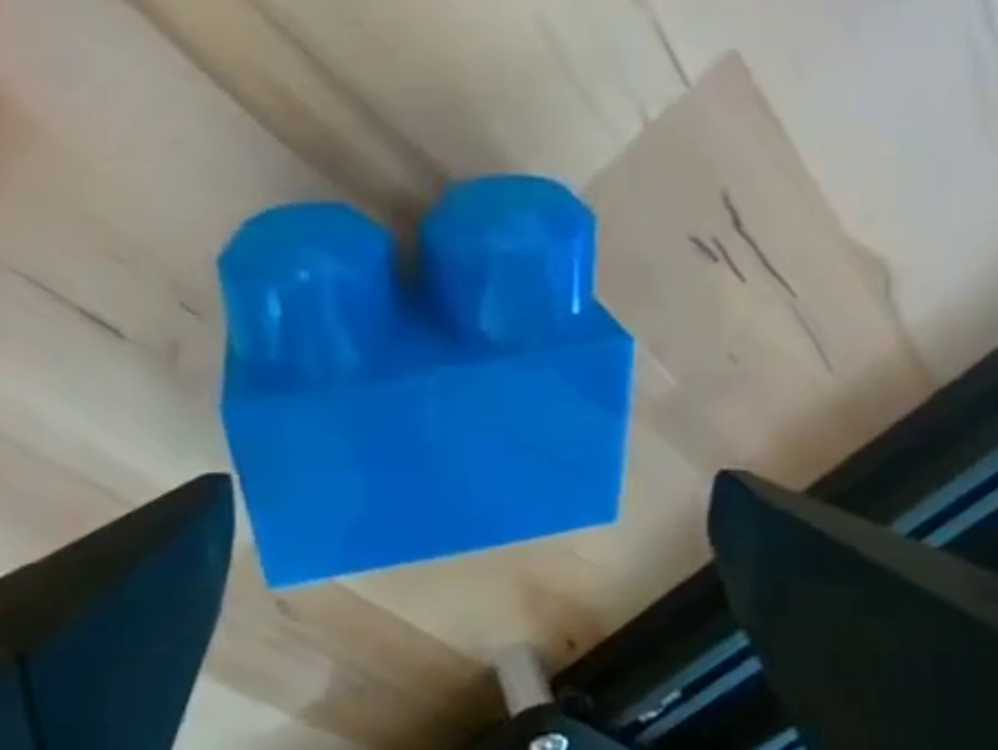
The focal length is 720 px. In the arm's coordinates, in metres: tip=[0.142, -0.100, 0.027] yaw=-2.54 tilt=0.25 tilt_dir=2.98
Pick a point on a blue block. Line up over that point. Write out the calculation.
Blue block: at (422, 400)
Spot straight below the gripper: (468, 479)
Offset right in the image ≈ -0.008 m
Offset up in the image ≈ 0.015 m
Image right, in the arm's axes = (cos(yaw), sin(yaw)) = (cos(-2.54), sin(-2.54)) = (-0.824, -0.566)
Image up, in the arm's axes = (-sin(yaw), cos(yaw)) = (0.566, -0.824)
Move = offset right · image right + offset up · image up = -0.008 · (-0.824, -0.566) + 0.015 · (0.566, -0.824) = (0.015, -0.008) m
Goal = tip + move = (0.142, -0.100) + (0.015, -0.008) = (0.157, -0.108) m
Length of the move = √(0.015² + (-0.008)²) = 0.017 m
Already lined up (within 0.02 m)? 0.017 < 0.02, so yes
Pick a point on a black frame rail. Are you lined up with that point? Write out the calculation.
Black frame rail: at (932, 489)
Spot straight below the gripper: (468, 479)
Offset right in the image ≈ 0.124 m
Offset up in the image ≈ -0.039 m
Image right, in the arm's axes = (cos(yaw), sin(yaw)) = (cos(-2.54), sin(-2.54)) = (-0.824, -0.566)
Image up, in the arm's axes = (-sin(yaw), cos(yaw)) = (0.566, -0.824)
Move = offset right · image right + offset up · image up = 0.124 · (-0.824, -0.566) + (-0.039) · (0.566, -0.824) = (-0.124, -0.038) m
Goal = tip + move = (0.142, -0.100) + (-0.124, -0.038) = (0.018, -0.138) m
Length of the move = √((-0.124)² + (-0.038)²) = 0.130 m
Lined up (within 0.02 m)? 0.130 ≥ 0.02, so no
